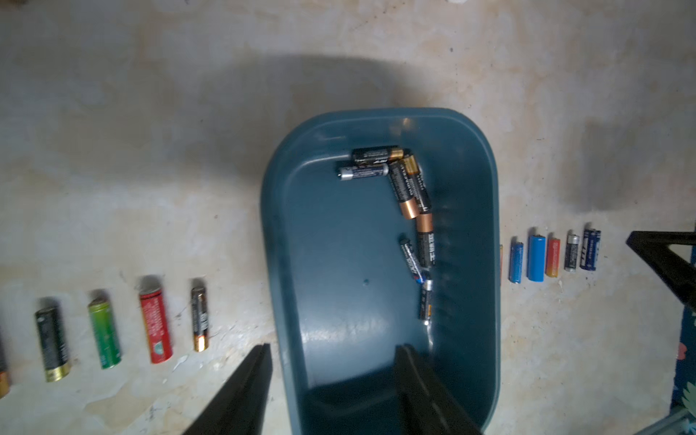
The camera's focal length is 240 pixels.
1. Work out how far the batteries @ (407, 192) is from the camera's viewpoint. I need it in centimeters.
21.0 centimeters
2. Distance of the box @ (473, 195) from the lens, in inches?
7.4 inches
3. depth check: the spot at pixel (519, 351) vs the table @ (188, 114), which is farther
The spot at pixel (519, 351)
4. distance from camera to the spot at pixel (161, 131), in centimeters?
16.5 centimeters
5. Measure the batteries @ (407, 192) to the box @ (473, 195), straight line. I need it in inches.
2.0 inches
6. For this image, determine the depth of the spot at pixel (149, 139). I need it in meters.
0.163 meters
